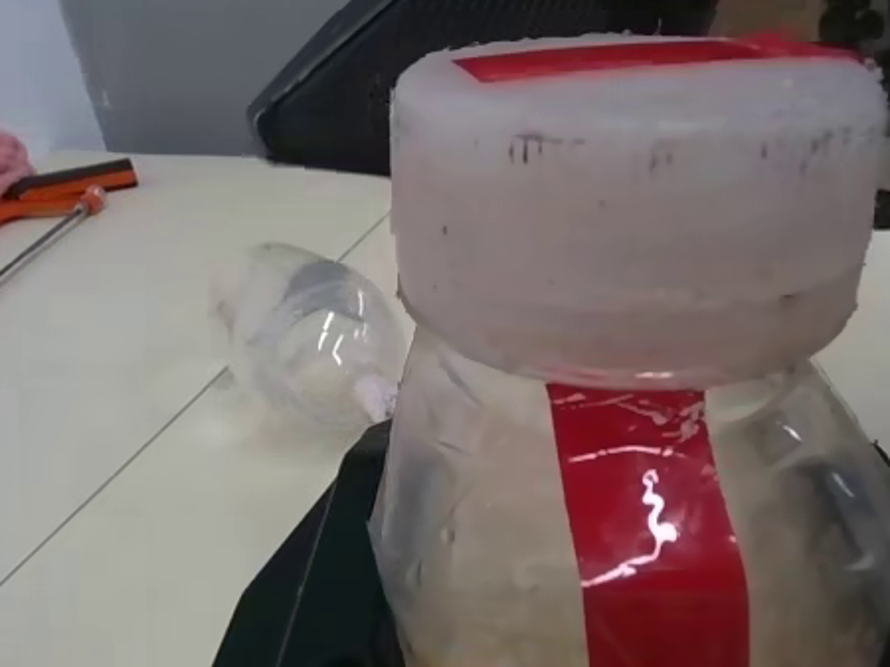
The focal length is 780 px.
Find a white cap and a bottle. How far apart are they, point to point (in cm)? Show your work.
White cap: pixel (620, 224), depth ≈ 5.4 cm
Bottle: pixel (641, 535), depth ≈ 5.7 cm
Offset across the image ≈ 2.2 cm
Depth offset = 5.7 - 5.4 = 0.3 cm
Straight-line distance = √(offset across the image² + depth offset²) = √(2.2² + 0.3²) = 2.2 cm
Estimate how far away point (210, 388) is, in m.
0.365
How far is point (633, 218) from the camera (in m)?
0.054
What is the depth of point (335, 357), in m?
0.288
